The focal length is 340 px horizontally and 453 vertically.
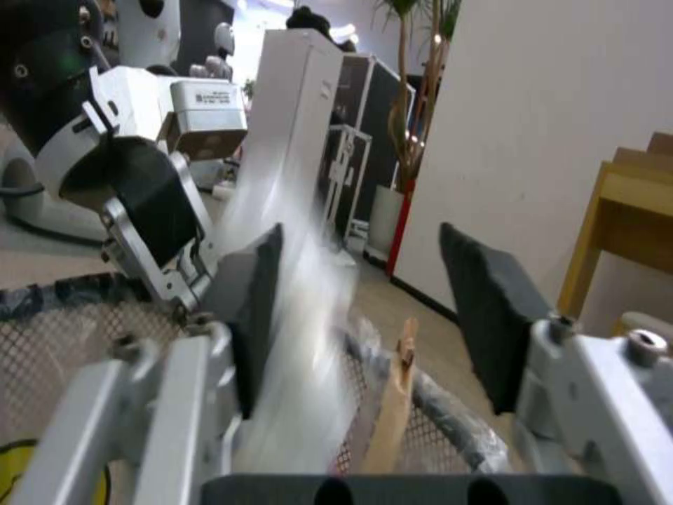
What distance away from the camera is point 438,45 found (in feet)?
8.619

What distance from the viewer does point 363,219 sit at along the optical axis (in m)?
3.031

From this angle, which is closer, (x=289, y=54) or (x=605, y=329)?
(x=605, y=329)

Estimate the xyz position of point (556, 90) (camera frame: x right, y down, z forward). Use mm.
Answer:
(1157, -642, 1794)

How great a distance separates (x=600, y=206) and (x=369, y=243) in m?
1.750

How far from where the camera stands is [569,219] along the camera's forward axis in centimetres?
172.2

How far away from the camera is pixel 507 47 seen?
1976 millimetres

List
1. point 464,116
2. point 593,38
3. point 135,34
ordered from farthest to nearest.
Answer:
point 464,116 → point 593,38 → point 135,34

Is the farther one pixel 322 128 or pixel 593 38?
pixel 322 128

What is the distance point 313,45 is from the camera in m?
2.047

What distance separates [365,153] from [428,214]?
0.644 metres

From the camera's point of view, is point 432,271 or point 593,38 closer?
point 593,38

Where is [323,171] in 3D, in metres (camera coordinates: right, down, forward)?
(-0.110, -0.467, 2.627)

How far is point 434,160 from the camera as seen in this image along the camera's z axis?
2.277 metres

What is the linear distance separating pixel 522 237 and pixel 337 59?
4.521 ft

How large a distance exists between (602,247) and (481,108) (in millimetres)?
891

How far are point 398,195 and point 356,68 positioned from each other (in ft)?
3.987

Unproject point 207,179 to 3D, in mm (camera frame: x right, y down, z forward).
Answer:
(-1121, -470, 2912)

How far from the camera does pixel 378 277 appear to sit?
2.459 metres

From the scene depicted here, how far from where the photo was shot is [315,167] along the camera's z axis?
2295 millimetres

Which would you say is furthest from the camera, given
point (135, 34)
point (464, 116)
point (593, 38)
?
point (464, 116)

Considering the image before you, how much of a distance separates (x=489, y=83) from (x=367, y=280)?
1.172m

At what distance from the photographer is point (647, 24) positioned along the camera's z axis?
5.100 feet
